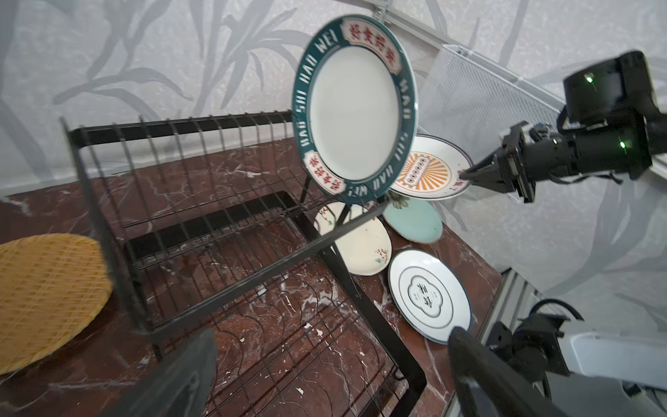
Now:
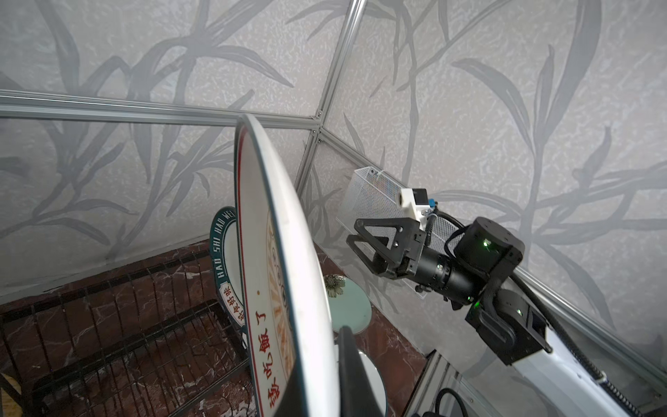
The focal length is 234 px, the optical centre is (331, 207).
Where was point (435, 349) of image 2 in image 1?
[510, 267]
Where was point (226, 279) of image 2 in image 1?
[312, 147]
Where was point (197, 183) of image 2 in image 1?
[251, 69]
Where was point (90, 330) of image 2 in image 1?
[164, 213]
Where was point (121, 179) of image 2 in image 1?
[174, 45]
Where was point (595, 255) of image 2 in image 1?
out of view
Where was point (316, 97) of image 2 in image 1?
out of view
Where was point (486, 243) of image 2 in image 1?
moved
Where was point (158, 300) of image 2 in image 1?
[223, 194]
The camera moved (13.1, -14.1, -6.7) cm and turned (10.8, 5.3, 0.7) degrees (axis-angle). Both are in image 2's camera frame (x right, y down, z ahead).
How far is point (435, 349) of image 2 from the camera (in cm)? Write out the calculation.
In image 1: (510, 267)
Lens distortion: small, but non-square pixels can throw off triangulation
Estimated depth ≈ 76.2 cm
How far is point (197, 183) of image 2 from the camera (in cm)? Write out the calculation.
In image 1: (251, 69)
Lens distortion: small, but non-square pixels can throw off triangulation
Estimated depth ≈ 67.6 cm
